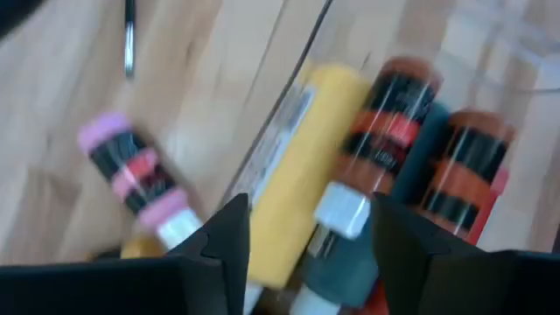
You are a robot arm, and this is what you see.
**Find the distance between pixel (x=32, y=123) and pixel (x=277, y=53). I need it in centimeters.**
18.6 centimeters

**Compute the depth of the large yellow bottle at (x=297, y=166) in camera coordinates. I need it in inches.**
6.5 inches

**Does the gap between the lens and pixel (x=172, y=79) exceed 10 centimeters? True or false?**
True

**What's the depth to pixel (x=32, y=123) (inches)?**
7.9 inches

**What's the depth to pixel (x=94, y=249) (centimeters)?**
19.9 centimeters

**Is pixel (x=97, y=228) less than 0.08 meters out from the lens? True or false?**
False

